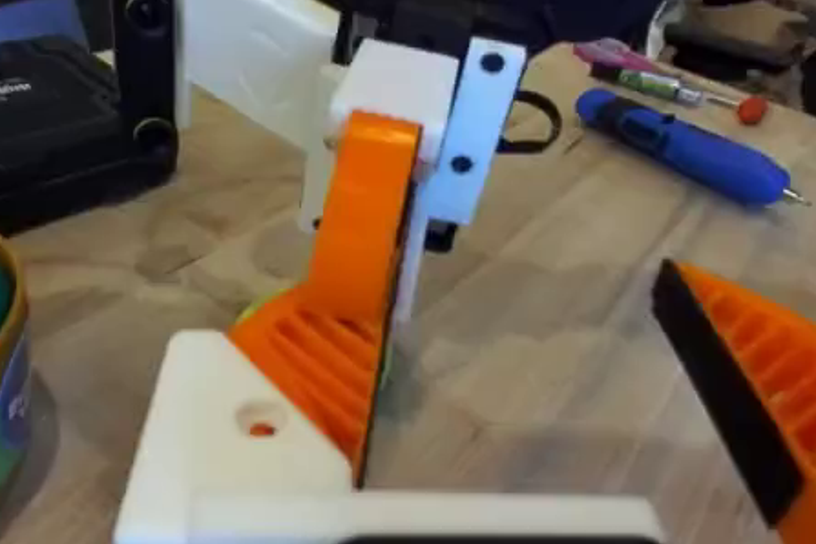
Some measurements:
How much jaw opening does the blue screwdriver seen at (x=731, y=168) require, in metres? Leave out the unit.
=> 0.044
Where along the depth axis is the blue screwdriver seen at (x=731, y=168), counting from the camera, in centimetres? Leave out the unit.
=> 58.6
